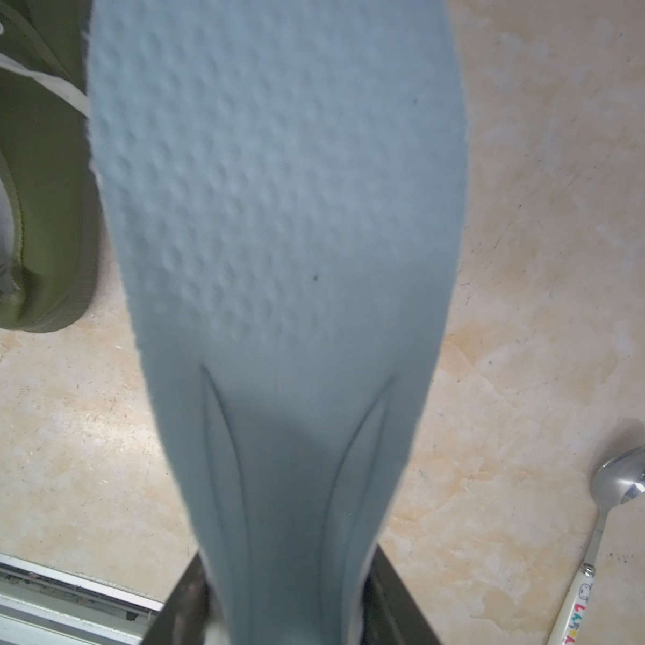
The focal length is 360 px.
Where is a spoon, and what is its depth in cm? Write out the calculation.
Position in the image: (621, 480)
Opposite edges: (557, 615), (637, 446)
Span in the image = √((637 − 557)² + (615 − 446)²) = 187 px
True span ≈ 13.4 cm
Distance = focal length × true span / span in the image = 360 × 13.4 / 187 = 25.8 cm
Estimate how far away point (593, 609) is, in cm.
27.4
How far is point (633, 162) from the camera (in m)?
0.24
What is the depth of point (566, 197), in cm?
24.3
